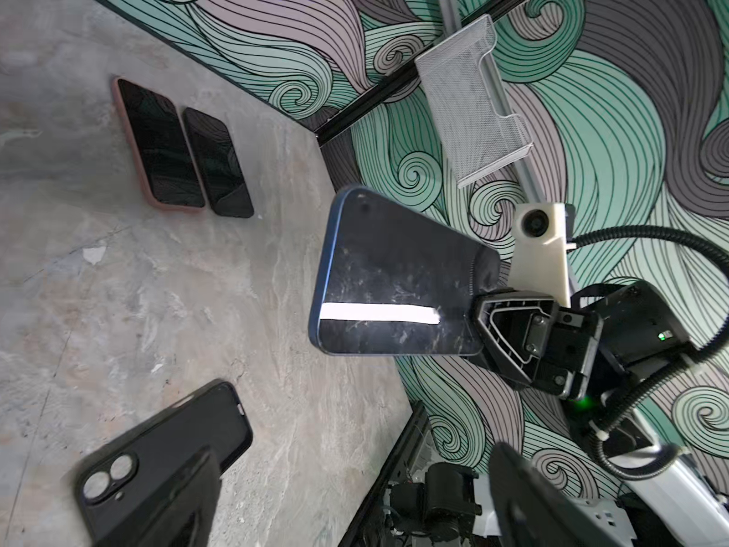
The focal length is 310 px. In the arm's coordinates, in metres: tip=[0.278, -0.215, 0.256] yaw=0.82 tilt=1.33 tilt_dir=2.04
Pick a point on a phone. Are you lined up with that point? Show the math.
Phone: pixel (150, 116)
Where the gripper would land if lowered vertically: (46, 513)
Gap right in the image ≈ -0.087 m, ignoring height (the point only appears right of the landing spot because of the viewpoint)
Gap up in the image ≈ 0.363 m
Image right, in the arm's axes = (cos(yaw), sin(yaw)) = (cos(0.82), sin(0.82)) = (0.682, 0.731)
Image up, in the arm's axes = (-sin(yaw), cos(yaw)) = (-0.731, 0.682)
Move = gap right × image right + gap up × image up = -0.087 × (0.682, 0.731) + 0.363 × (-0.731, 0.682) = (-0.325, 0.184) m
Goal = tip + move = (0.278, -0.215) + (-0.325, 0.184) = (-0.047, -0.031) m
Distance to move = √((-0.325)² + 0.184²) = 0.373 m
Lined up (within 0.02 m)? 0.373 ≥ 0.02, so no
